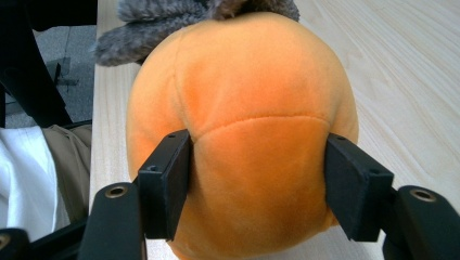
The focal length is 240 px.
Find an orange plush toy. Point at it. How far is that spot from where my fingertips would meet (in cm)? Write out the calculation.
Where the fingertips would meet: at (248, 148), depth ≈ 11.2 cm
Orange plush toy: at (242, 80), depth ≈ 8.2 cm
Ahead = object depth − fingertip depth = 8.2 − 11.2 = -3.0 cm
Right of the fingertips ≈ -0.4 cm
Down from the fingertips ≈ -2.6 cm
Distance = √(ahead² + right² + down²) = √((-3.0)² + (-0.4)² + (-2.6)²) = 4.0 cm
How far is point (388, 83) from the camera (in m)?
0.21
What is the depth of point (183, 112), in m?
0.09
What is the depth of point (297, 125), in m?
0.08
